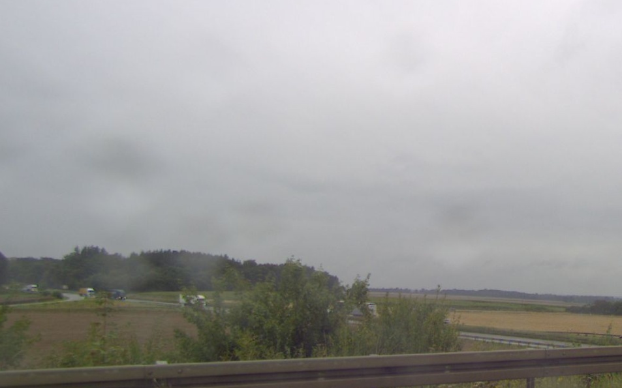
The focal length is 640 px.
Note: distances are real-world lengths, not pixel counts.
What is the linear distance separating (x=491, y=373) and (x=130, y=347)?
17.7 ft

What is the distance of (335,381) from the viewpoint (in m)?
5.73

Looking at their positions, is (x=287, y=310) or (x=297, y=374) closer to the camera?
(x=297, y=374)

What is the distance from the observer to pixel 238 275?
12.3 m

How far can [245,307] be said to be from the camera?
1168cm

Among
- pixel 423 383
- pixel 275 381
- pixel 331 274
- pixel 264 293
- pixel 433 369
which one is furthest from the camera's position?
pixel 331 274

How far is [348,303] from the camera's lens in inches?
445

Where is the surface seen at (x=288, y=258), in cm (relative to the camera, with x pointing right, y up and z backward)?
(-42, -121, -1288)

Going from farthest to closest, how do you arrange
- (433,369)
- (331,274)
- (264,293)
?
(331,274), (264,293), (433,369)

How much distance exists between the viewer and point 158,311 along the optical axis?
10.3 metres

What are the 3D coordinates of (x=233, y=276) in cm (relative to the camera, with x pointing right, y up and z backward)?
(-135, -144, -1193)

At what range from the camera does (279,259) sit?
12758mm

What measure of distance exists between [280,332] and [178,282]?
2.08 m

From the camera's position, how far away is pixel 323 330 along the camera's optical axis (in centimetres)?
1163

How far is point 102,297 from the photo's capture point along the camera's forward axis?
7.91 meters

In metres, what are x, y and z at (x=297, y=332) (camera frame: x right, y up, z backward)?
(-0.24, -2.34, -11.44)

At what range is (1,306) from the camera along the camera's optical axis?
1252 cm

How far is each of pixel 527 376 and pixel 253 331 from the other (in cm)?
575

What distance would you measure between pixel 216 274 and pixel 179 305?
865 millimetres

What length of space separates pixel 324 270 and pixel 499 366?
17.8 feet

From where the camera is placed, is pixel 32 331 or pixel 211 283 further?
pixel 32 331

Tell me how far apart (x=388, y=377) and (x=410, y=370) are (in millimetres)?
297
